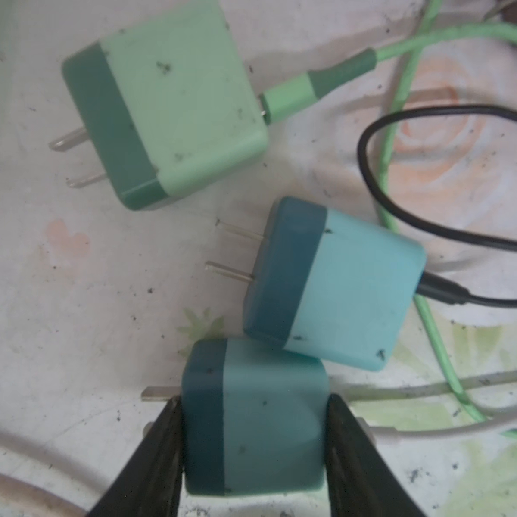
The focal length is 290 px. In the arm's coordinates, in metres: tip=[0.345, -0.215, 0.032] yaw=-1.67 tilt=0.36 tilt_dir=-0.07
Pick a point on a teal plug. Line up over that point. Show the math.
Teal plug: at (255, 389)
Going straight down, the gripper lands at: (253, 417)
Offset right in the picture ≈ 0.001 m
Offset up in the picture ≈ 0.015 m
Picture right, in the arm's axes = (cos(yaw), sin(yaw)) = (cos(-1.67), sin(-1.67)) = (-0.099, -0.995)
Picture up, in the arm's axes = (-sin(yaw), cos(yaw)) = (0.995, -0.099)
Move = offset right × picture right + offset up × picture up = 0.001 × (-0.099, -0.995) + 0.015 × (0.995, -0.099) = (0.015, -0.002) m
New position = tip + move = (0.345, -0.215) + (0.015, -0.002) = (0.360, -0.217) m
Length of the move = √(0.015² + (-0.002)²) = 0.015 m
Lined up already (within 0.02 m)? 0.015 < 0.02, so yes
